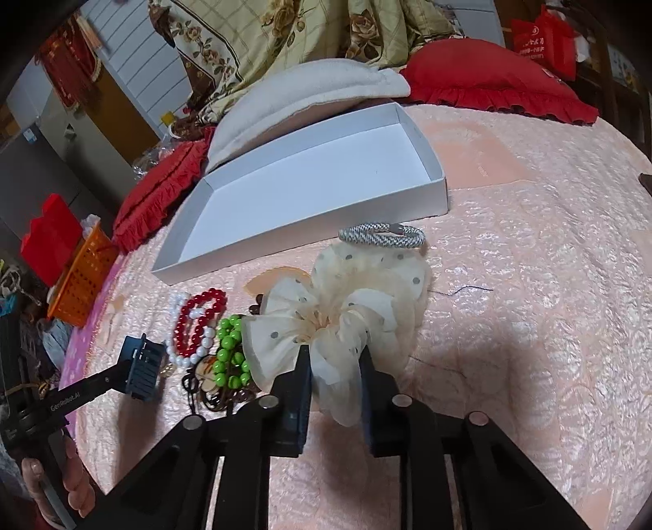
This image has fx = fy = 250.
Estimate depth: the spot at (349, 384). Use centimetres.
10.4 centimetres
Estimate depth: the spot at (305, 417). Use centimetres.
7.7 centimetres
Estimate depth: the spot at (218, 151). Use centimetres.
39.3 centimetres
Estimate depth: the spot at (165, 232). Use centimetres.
40.6 centimetres
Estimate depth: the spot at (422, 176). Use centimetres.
21.0 centimetres
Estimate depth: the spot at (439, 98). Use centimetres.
28.0 centimetres
